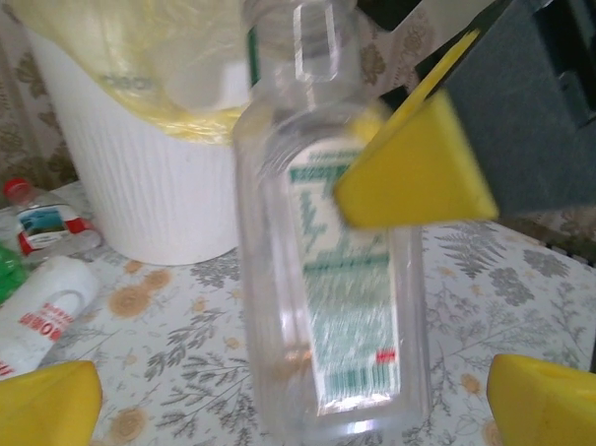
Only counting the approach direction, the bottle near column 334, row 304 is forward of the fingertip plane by 2.4 centimetres.
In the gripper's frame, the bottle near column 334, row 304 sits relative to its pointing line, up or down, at 0.5 centimetres up.
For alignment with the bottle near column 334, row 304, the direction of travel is right.
